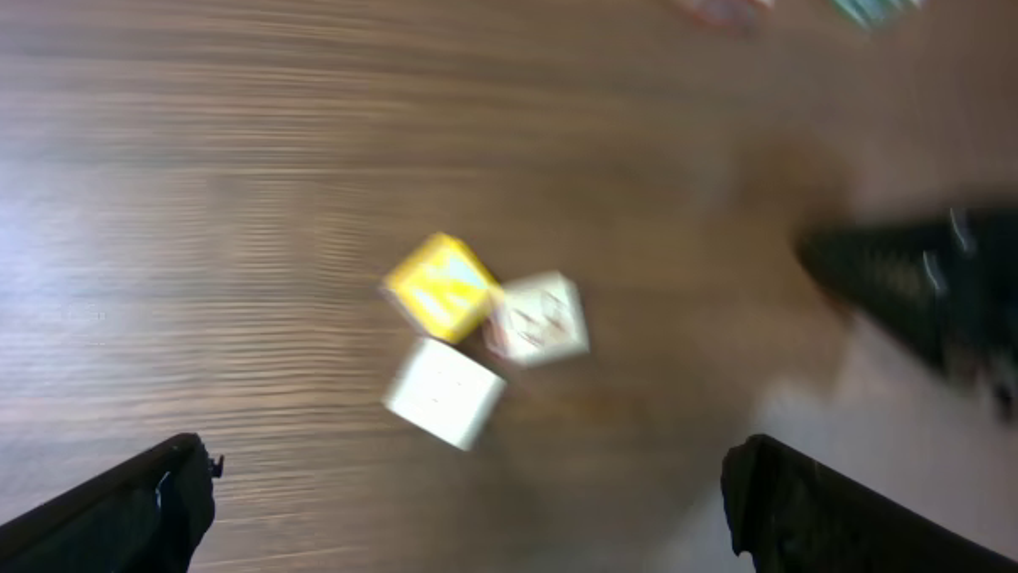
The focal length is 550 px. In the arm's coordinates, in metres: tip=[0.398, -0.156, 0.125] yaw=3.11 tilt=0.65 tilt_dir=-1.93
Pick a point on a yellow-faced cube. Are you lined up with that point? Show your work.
Yellow-faced cube: pixel (440, 286)
Going straight down, the gripper lands at: (404, 407)
Offset right in the image ~ 0.012 m
Offset up in the image ~ 0.044 m
Image right, in the arm's axes = (cos(yaw), sin(yaw)) = (cos(3.11), sin(3.11)) = (-1.000, 0.032)
Image up, in the arm's axes = (-sin(yaw), cos(yaw)) = (-0.032, -1.000)
Move = offset right * image right + offset up * image up = 0.012 * (-1.000, 0.032) + 0.044 * (-0.032, -1.000) = (-0.013, -0.044) m
New position = tip + move = (0.398, -0.156) + (-0.013, -0.044) = (0.385, -0.200) m
Distance to move = sqrt((-0.013)**2 + (-0.044)**2) = 0.046 m
Lined up (within 0.02 m)? 0.046 >= 0.02, so no
